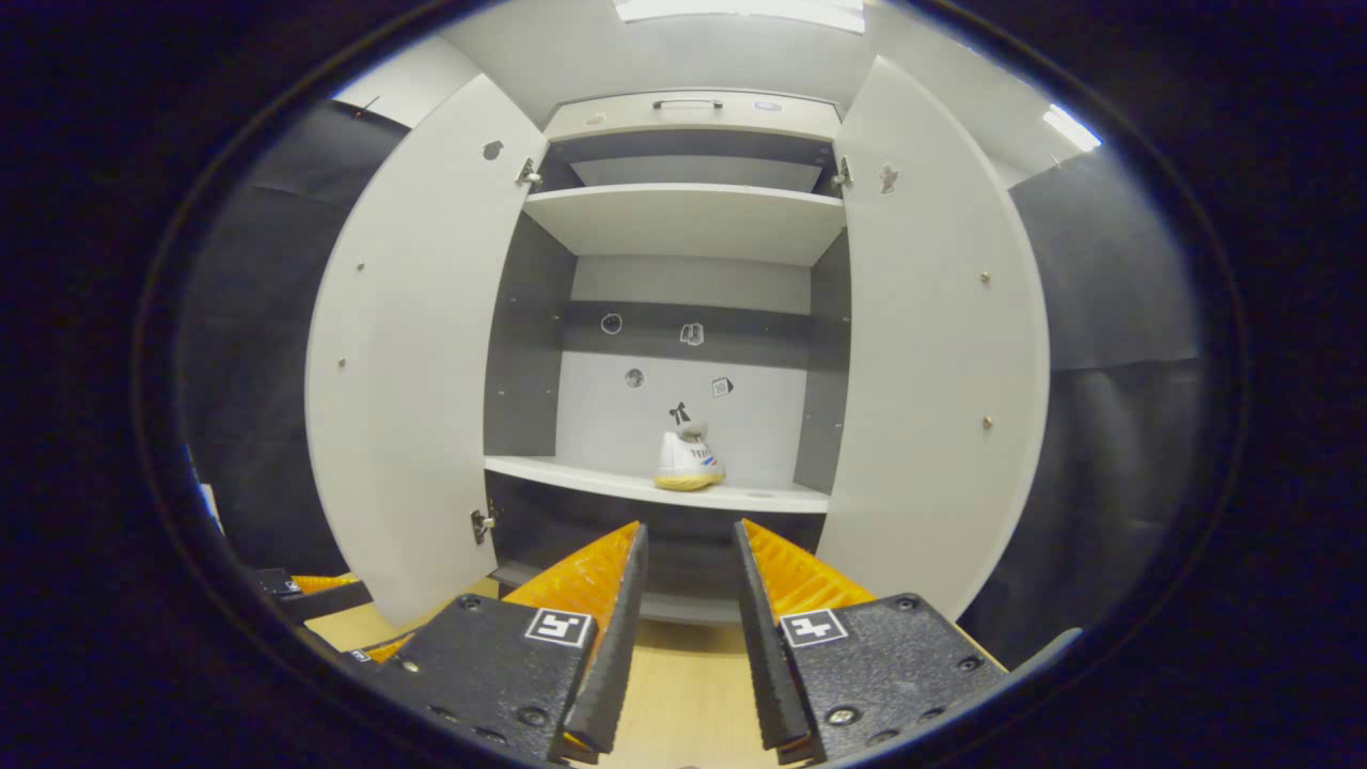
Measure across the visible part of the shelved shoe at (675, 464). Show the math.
Real size ≈ 7.7 cm
Endpoints: (654, 474), (711, 448)
Size in pixels = √((711 − 654)² + (474 − 448)²) = 63 px
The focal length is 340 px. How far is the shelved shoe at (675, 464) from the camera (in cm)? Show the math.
Depth = focal length × real size / size in pixels = 340 × 7.7 / 63 = 41.6 cm
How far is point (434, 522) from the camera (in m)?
0.288
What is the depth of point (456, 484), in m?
0.340
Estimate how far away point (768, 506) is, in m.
0.356
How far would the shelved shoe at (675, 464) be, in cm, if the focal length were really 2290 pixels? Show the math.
Depth = focal length × real size / size in pixels = 2290 × 7.7 / 63 = 279.9 cm
